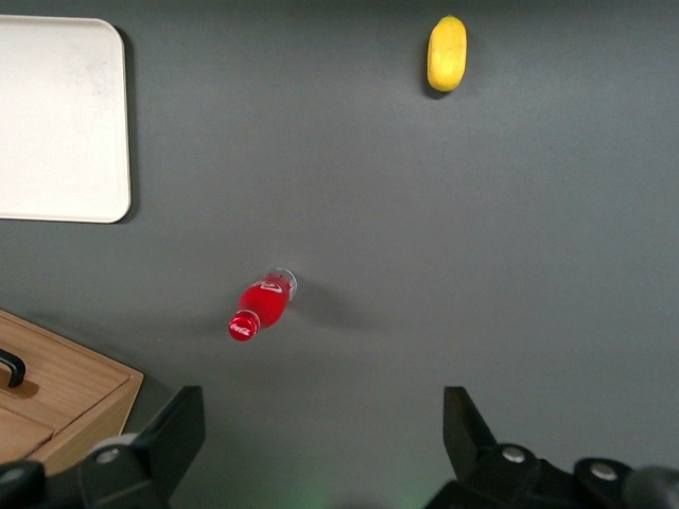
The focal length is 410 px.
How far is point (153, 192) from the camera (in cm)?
58.3
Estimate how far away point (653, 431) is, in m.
0.622
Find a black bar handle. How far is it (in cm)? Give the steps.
Location: (7, 360)
Endpoints: (8, 352), (19, 384)
Size in pixels = √((19 - 8)² + (384 - 352)²) = 34 px
Real size ≈ 4.2 cm
Depth = focal length · real size / size in pixels = 410 · 4.2 / 34 = 50.6 cm
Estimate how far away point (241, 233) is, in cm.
58.8
